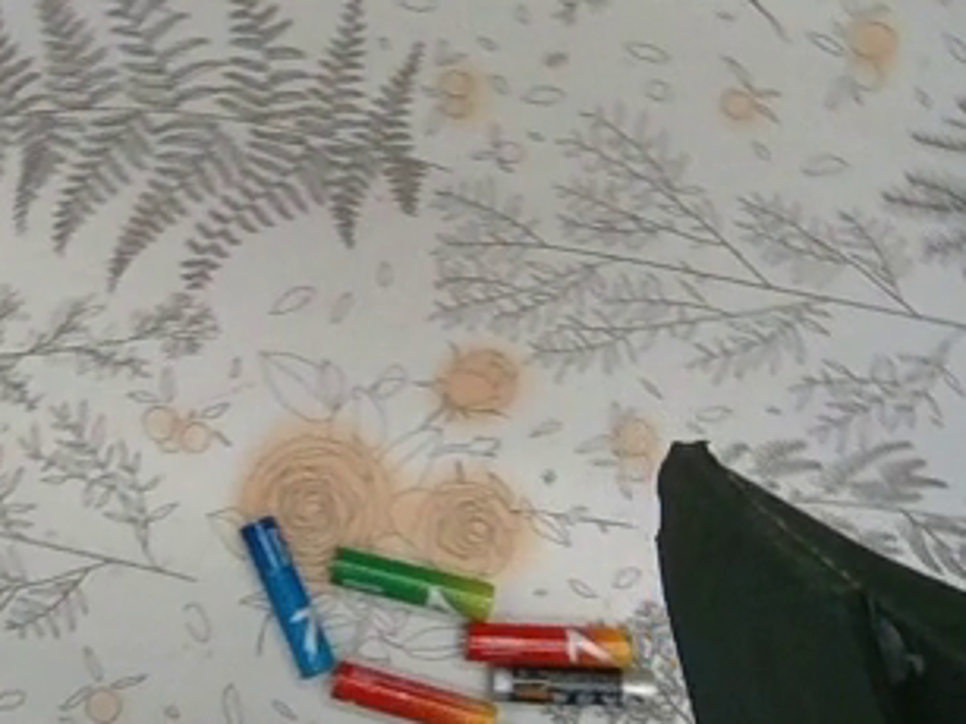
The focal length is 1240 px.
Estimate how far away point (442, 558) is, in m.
0.332
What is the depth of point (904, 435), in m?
0.331
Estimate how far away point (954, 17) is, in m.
0.344
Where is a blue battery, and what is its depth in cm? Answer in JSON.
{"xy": [265, 543], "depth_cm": 32.6}
